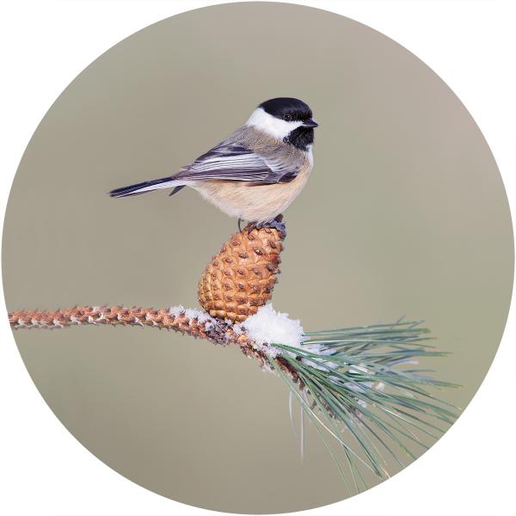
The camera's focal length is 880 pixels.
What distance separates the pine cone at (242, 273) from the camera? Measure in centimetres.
around 47.9 cm
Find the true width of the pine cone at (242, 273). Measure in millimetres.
around 37 mm
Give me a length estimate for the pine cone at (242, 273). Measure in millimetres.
around 59 mm
